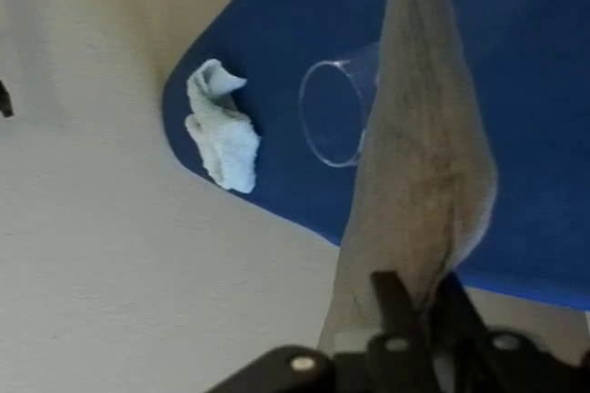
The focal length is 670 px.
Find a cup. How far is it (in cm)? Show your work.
Pixel: (338, 84)
Opposite edges: (335, 167), (339, 57)
Apparent size = sqrt((339 - 335)^2 + (167 - 57)^2) = 110 px
Real size ≈ 7.4 cm
Distance = focal length * real size / apparent size = 670 * 7.4 / 110 = 45.1 cm
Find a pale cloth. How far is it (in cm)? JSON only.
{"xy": [423, 201], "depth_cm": 17.1}
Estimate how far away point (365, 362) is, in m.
0.130
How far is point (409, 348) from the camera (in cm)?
12.6
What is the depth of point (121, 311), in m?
0.972
